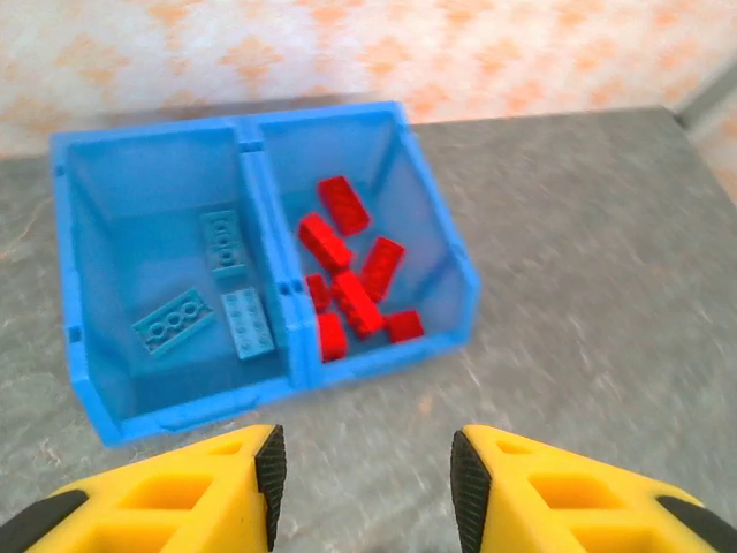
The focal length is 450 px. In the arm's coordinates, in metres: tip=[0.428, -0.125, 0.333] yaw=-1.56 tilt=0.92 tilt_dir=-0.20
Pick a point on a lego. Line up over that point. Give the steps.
Lego: pixel (182, 316)
Where the gripper would land: (273, 478)
Gap right in the picture ≈ -0.092 m
Gap up in the picture ≈ 0.134 m
Picture right, in the arm's axes = (cos(yaw), sin(yaw)) = (cos(-1.56), sin(-1.56)) = (0.011, -1.000)
Picture up, in the arm's axes = (-sin(yaw), cos(yaw)) = (1.000, 0.011)
Move = gap right × picture right + gap up × picture up = -0.092 × (0.011, -1.000) + 0.134 × (1.000, 0.011) = (0.133, 0.093) m
Goal = tip + move = (0.428, -0.125) + (0.133, 0.093) = (0.561, -0.032) m
Distance to move = √(0.133² + 0.093²) = 0.162 m
Lined up before the move (within 0.02 m)? 0.162 ≥ 0.02, so no
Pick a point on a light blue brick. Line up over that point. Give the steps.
Light blue brick: pixel (247, 319)
Where the gripper would land: (273, 478)
Gap right in the picture ≈ -0.035 m
Gap up in the picture ≈ 0.133 m
Picture right, in the arm's axes = (cos(yaw), sin(yaw)) = (cos(-1.56), sin(-1.56)) = (0.011, -1.000)
Picture up, in the arm's axes = (-sin(yaw), cos(yaw)) = (1.000, 0.011)
Move = gap right × picture right + gap up × picture up = -0.035 × (0.011, -1.000) + 0.133 × (1.000, 0.011) = (0.133, 0.036) m
Goal = tip + move = (0.428, -0.125) + (0.133, 0.036) = (0.561, -0.089) m
Distance to move = √(0.133² + 0.036²) = 0.138 m
Lined up before the move (within 0.02 m)? 0.138 ≥ 0.02, so no
